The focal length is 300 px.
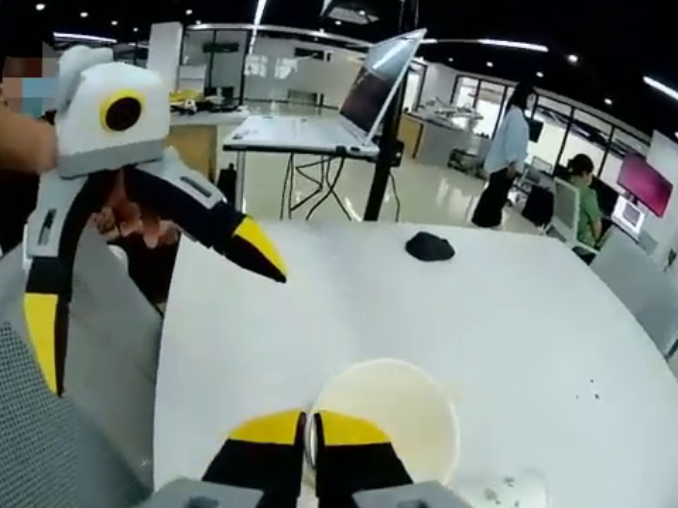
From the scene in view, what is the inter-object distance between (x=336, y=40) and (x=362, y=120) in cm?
585.9

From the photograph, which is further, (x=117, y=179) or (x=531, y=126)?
(x=531, y=126)

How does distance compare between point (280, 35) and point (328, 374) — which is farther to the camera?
point (280, 35)

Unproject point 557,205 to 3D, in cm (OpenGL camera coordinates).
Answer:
(168.9, 39.5, -181.7)

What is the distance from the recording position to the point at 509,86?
4412mm

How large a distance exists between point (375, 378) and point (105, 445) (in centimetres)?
22.4

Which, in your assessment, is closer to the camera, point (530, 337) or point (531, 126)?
point (530, 337)

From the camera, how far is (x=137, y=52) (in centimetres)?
389.1

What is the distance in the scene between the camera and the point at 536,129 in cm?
328.7

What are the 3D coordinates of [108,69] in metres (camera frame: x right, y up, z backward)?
(-0.128, 0.111, -0.107)

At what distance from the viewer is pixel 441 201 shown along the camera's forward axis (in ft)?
10.863

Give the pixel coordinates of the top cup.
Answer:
(387, 415)

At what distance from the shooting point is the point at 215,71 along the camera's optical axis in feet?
15.449

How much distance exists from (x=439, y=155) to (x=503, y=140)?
259.5 cm

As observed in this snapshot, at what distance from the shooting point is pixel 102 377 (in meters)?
0.181

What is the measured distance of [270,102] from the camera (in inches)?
205.62

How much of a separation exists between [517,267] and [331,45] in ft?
19.614

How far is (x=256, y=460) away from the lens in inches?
2.52
